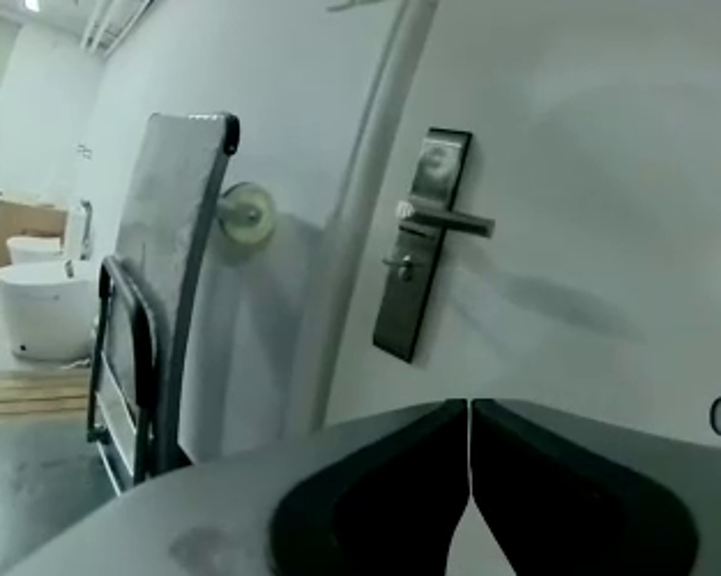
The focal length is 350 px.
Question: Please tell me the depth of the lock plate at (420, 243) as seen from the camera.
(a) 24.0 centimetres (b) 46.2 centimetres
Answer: (b) 46.2 centimetres

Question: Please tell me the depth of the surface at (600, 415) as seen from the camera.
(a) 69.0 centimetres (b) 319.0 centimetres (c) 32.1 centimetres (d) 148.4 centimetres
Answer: (c) 32.1 centimetres

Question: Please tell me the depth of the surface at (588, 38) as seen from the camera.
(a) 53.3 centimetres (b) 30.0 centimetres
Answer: (b) 30.0 centimetres

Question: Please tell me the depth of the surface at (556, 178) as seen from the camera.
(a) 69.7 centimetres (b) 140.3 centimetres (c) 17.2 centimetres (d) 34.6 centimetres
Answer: (d) 34.6 centimetres

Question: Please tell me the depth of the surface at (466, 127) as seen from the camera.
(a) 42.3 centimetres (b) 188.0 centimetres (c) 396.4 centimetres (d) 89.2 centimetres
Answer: (a) 42.3 centimetres

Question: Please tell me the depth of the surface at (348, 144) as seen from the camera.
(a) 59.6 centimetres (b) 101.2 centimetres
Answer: (a) 59.6 centimetres

